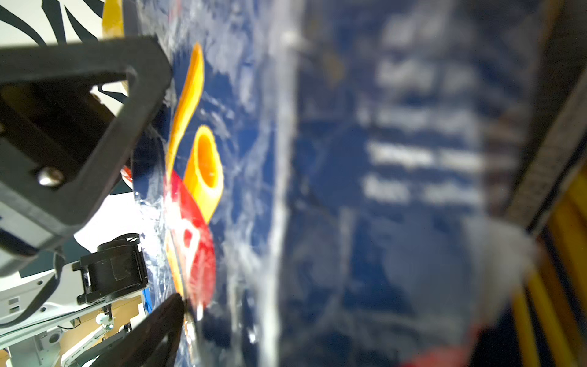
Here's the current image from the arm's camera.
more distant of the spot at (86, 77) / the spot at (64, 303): the spot at (64, 303)
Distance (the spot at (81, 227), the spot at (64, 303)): 14.4 inches
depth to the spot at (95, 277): 12.9 inches
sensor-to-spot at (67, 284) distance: 12.2 inches
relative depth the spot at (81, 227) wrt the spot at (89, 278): -9.3 inches
